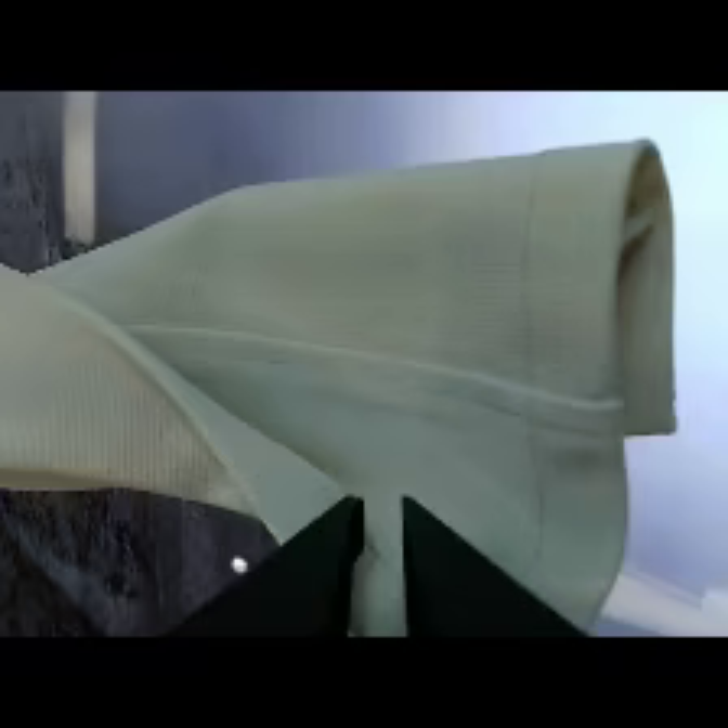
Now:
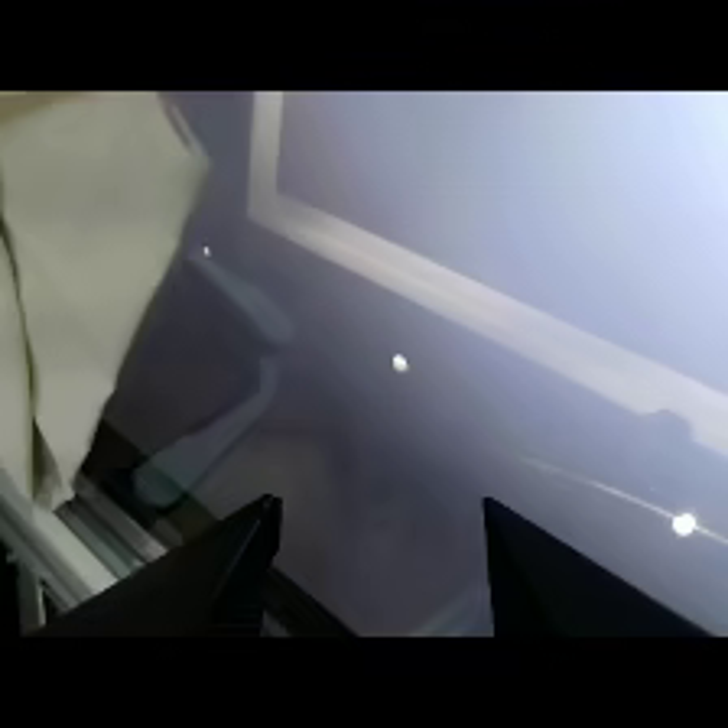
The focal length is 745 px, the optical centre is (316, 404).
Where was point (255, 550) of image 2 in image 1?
on the gripper
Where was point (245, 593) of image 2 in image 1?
on the gripper
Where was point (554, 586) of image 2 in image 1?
on the gripper
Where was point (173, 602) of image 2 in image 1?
on the gripper
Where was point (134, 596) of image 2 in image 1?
on the gripper
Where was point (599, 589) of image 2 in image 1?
on the gripper
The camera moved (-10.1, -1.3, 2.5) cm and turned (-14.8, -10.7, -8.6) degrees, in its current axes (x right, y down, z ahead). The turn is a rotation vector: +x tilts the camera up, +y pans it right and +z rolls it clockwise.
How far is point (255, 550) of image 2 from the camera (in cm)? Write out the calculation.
In image 1: it moves with the camera, so can't triangulate
Depth by eye: about 14.7 cm
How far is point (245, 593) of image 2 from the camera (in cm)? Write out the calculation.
In image 1: it moves with the camera, so can't triangulate
Depth by eye: about 14.3 cm
